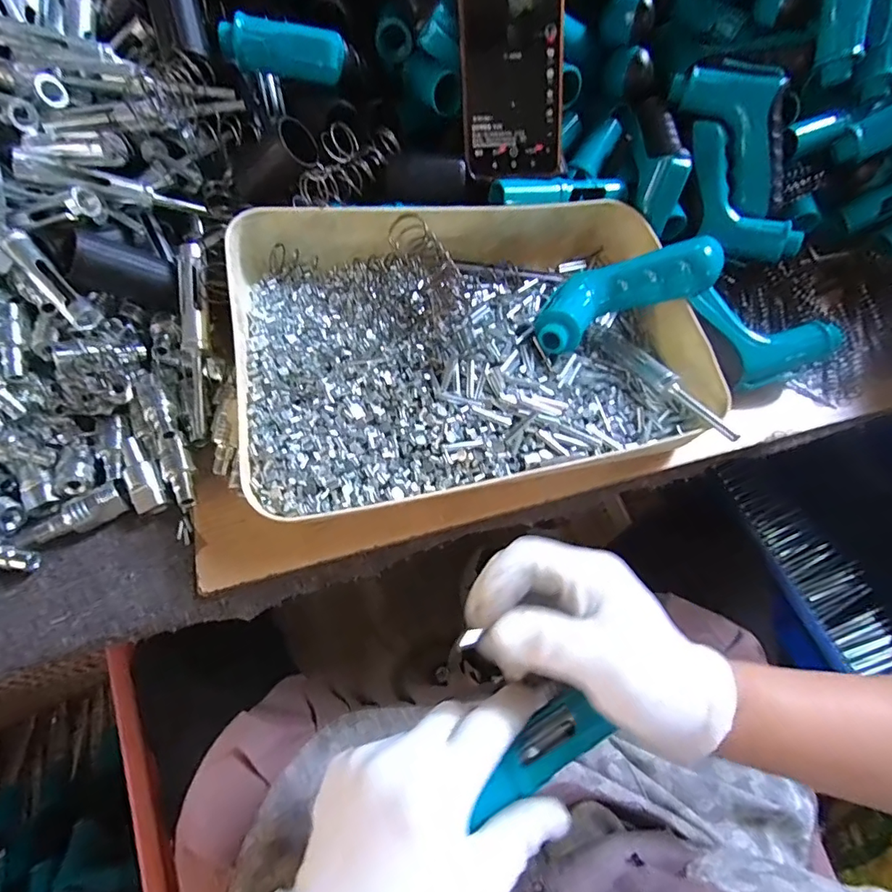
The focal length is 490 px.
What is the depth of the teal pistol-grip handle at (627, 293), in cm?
34.3
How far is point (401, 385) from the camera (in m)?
0.326
